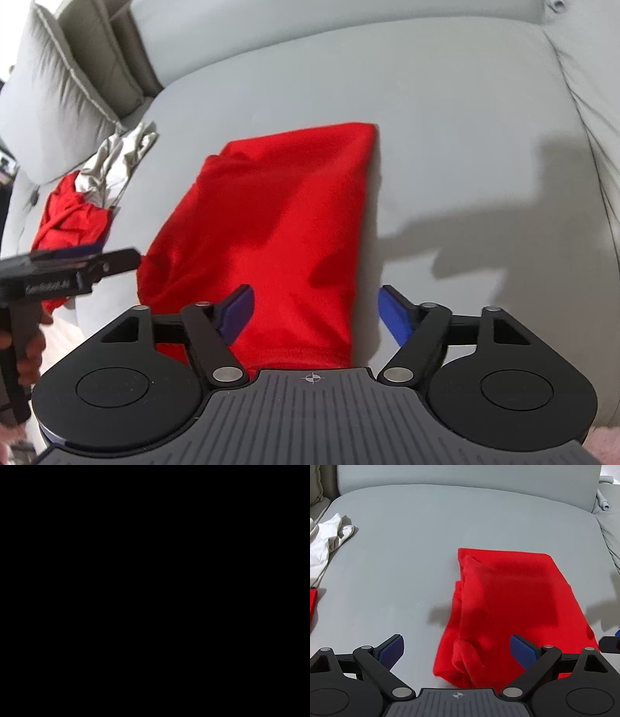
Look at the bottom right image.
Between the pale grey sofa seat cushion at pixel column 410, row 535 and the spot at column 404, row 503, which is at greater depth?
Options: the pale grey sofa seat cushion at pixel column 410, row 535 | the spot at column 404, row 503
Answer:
the spot at column 404, row 503
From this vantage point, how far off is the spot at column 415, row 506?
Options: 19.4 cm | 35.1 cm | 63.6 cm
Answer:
35.1 cm
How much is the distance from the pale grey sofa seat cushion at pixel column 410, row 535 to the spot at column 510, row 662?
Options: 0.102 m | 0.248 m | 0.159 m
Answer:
0.248 m
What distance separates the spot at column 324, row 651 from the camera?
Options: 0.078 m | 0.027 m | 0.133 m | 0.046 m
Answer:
0.078 m
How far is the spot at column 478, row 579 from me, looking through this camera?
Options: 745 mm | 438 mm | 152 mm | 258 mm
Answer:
258 mm
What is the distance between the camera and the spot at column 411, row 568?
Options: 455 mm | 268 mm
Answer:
268 mm
